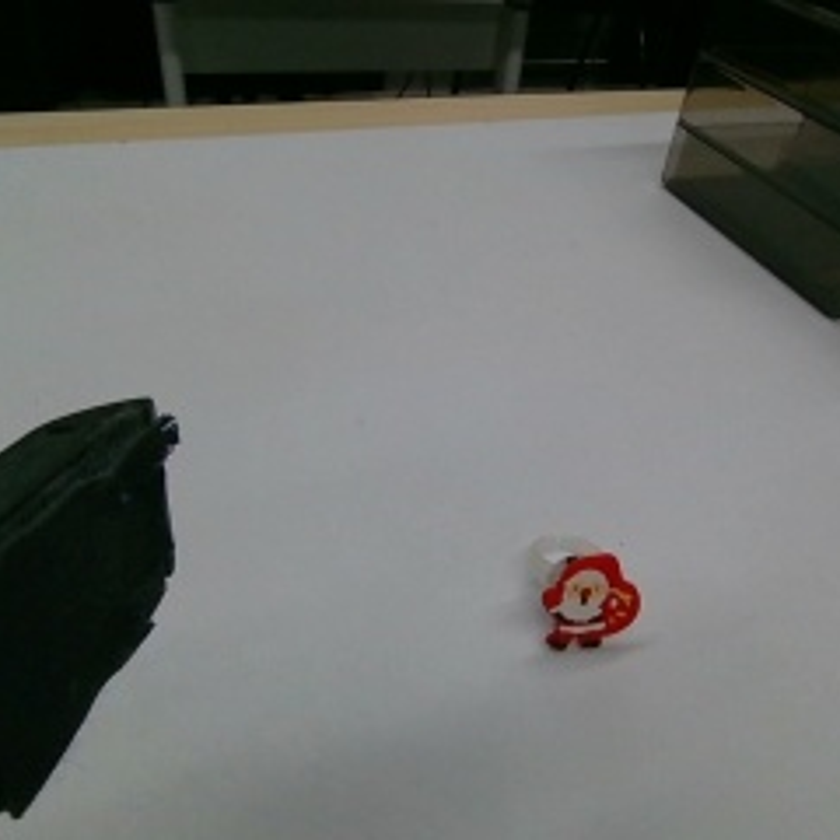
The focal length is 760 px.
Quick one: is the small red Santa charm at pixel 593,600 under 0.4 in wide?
no

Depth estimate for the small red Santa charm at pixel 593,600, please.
18.7 cm

